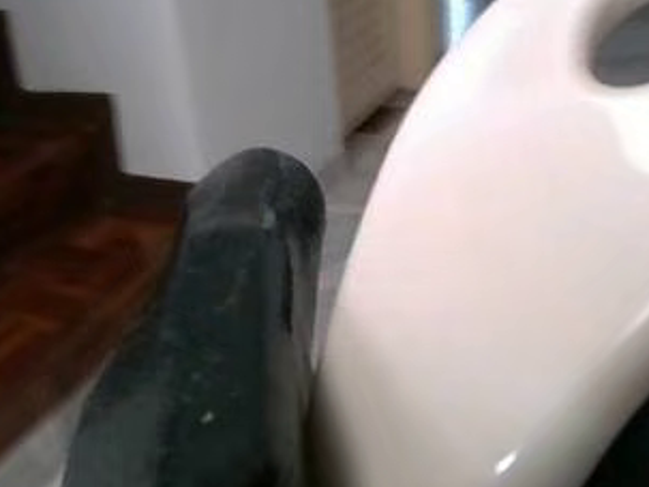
> Depth estimate for the spot at x=328, y=425, please. Don't use digits.
Six centimetres.
> Say how far the spot at x=328, y=425 is from the spot at x=587, y=13. Don't use digits.
Four centimetres.
> camera to the spot at x=564, y=16 distance pls
Don't use digits.
Seven centimetres.
> Depth reading at the spot at x=587, y=13? Don't use digits.
Seven centimetres.
> From the viewpoint of this shot, is the spot at x=393, y=292 under 3 centimetres away?
No.
> The spot at x=395, y=226 is how far from the spot at x=585, y=18? Don't use digits.
Two centimetres.
